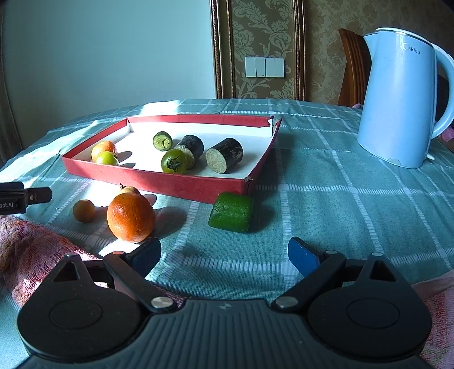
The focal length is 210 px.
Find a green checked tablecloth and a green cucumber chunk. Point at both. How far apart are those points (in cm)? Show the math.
Green checked tablecloth: pixel (326, 182), depth: about 23.4 cm
Green cucumber chunk: pixel (231, 212), depth: about 16.7 cm
Difference across the image: about 12.0 cm
Depth difference = 23.4 - 16.7 = 6.7 cm
Straight-line distance = sqrt(difference across the image^2 + depth difference^2) = sqrt(12.0^2 + 6.7^2) = 13.7 cm
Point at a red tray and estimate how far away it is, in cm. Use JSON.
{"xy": [182, 182], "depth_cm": 20.1}
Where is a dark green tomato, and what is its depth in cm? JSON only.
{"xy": [174, 161], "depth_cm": 23.6}
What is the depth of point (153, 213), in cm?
17.5
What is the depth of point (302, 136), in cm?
35.4
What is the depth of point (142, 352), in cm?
3.5
